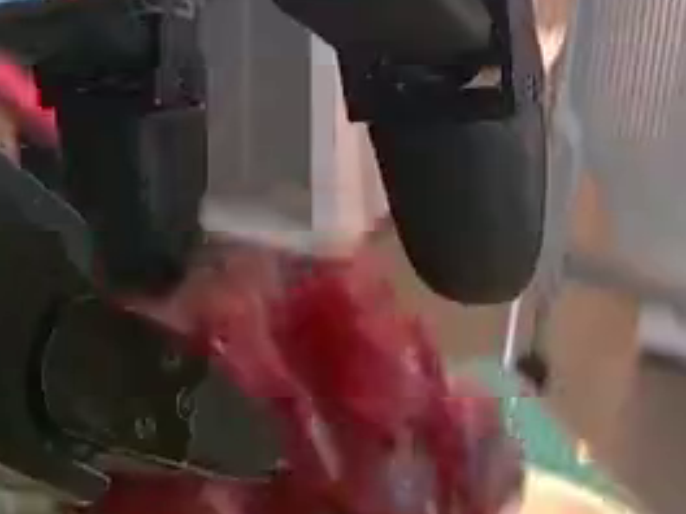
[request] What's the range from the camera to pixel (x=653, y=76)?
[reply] 39.8 inches
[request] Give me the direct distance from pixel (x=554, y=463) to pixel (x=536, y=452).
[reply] 0.4 inches
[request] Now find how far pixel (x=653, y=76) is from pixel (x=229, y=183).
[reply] 36.2 inches
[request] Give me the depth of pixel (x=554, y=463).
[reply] 17.1 inches
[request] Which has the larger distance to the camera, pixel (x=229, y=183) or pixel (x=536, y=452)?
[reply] Pixel (x=229, y=183)
